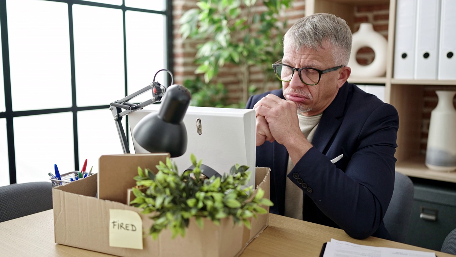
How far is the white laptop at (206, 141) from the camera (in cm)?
104.8
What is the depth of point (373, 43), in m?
2.396
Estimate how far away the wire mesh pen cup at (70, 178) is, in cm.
126.8
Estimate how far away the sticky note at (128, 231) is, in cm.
92.8
